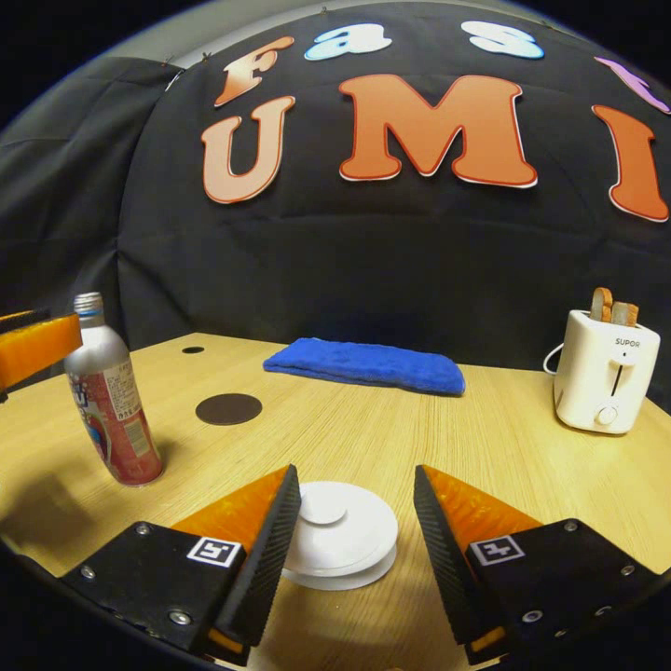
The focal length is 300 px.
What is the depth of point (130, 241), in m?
0.73
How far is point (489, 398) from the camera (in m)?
0.45
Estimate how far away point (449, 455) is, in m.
0.30
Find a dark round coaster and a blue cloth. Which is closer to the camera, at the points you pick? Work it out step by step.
Dark round coaster: at (227, 408), depth ≈ 40.5 cm
Blue cloth: at (339, 362), depth ≈ 54.8 cm
Comparison: 40.5 < 54.8
Closer to the camera: dark round coaster
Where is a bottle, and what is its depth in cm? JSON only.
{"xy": [100, 371], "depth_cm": 17.5}
